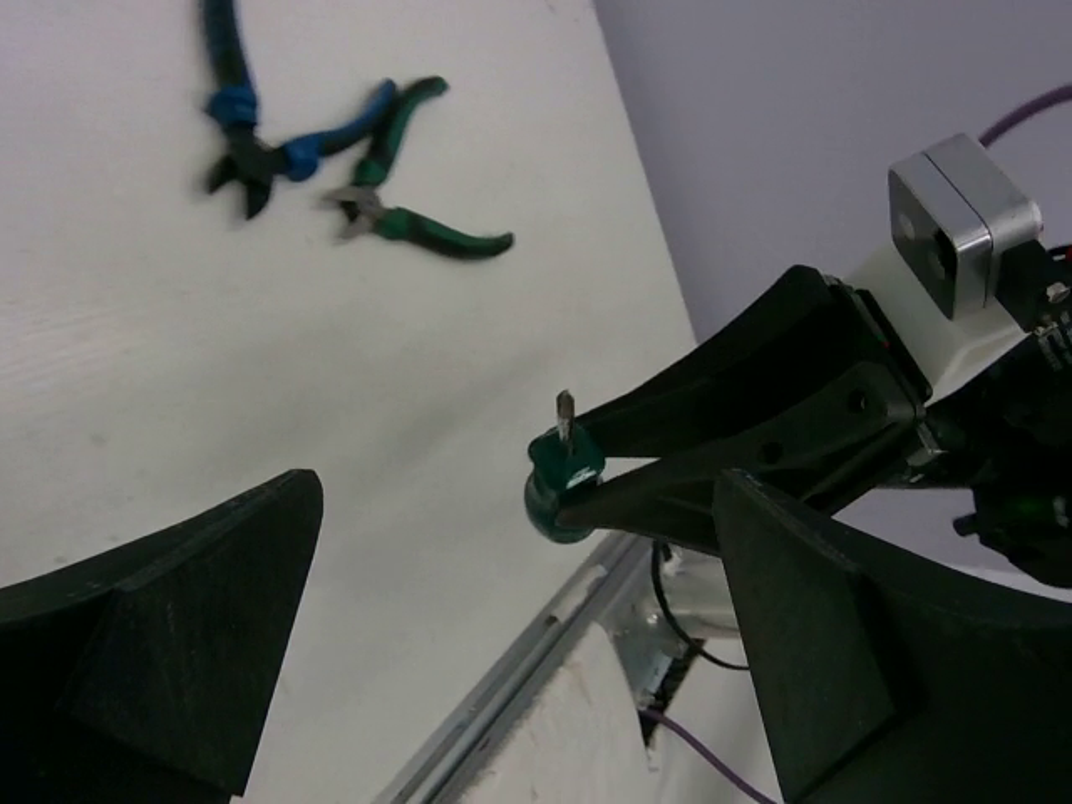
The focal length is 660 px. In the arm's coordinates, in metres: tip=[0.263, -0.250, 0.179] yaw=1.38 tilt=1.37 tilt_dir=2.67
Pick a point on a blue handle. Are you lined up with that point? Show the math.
Blue handle: pixel (307, 149)
Where the gripper would land if lowered vertically: (154, 548)
Offset right in the picture ≈ 0.023 m
Offset up in the picture ≈ 0.194 m
Picture right, in the arm's axes = (cos(yaw), sin(yaw)) = (cos(1.38), sin(1.38)) = (0.190, 0.982)
Picture up, in the arm's axes = (-sin(yaw), cos(yaw)) = (-0.982, 0.190)
Move = offset right · picture right + offset up · picture up = 0.023 · (0.190, 0.982) + 0.194 · (-0.982, 0.190) = (-0.186, 0.059) m
Target = tip + move = (0.263, -0.250) + (-0.186, 0.059) = (0.077, -0.191) m
Distance to move = √((-0.186)² + 0.059²) = 0.195 m
Lined up (within 0.02 m)? 0.195 ≥ 0.02, so no
